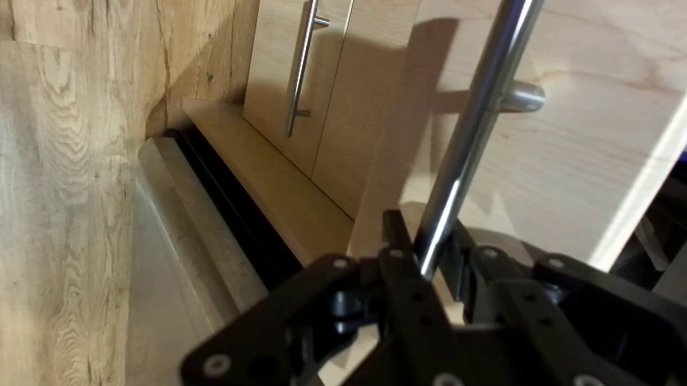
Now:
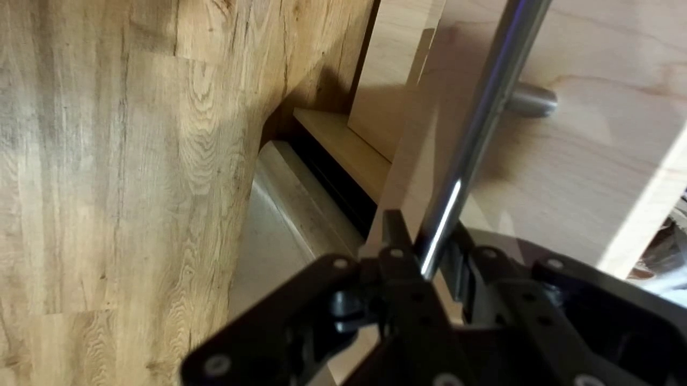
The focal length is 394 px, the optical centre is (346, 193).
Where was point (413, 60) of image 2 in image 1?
[297, 38]
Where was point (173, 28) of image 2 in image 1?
[7, 7]
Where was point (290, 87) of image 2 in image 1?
[173, 75]
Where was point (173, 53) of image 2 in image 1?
[11, 38]
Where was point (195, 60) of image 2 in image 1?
[43, 45]
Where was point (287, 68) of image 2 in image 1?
[168, 53]
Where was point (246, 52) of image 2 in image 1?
[111, 35]
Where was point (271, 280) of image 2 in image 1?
[157, 297]
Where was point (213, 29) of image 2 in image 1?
[62, 7]
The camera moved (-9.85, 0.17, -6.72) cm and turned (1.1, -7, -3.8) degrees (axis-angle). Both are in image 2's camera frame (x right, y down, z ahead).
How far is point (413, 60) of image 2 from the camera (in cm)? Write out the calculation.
Same point in image 1: (297, 38)
Lens distortion: small
Without the rotation = (297, 38) rotated by (-1.1, 7, 3.8) degrees = (355, 46)
Disparity in x = 355 - 413 = -58 px
Pixels from centre = 355 - 346 = 9 px
Depth = (focal length * move right - pixels from centre * move ahead) / disparity = (394 * (-9.85) - 9 * (-6.72)) / (-58) = (-3880.9 - (-60.48)) / (-58) = -3820.42 / (-58) = 65.9 cm
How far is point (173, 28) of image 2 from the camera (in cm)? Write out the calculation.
Same point in image 1: (7, 7)
Lens distortion: small
Without the rotation = (7, 7) rotated by (-1.1, 7, 3.8) degrees = (97, 13)
Disparity in x = 97 - 173 = -76 px
Pixels from centre = 97 - 346 = -249 px
Depth = (focal length * move right - pixels from centre * move ahead) / disparity = (394 * (-9.85) - (-249) * (-6.72)) / (-76) = (-3880.9 - 1673.28) / (-76) = -5554.18 / (-76) = 73.1 cm
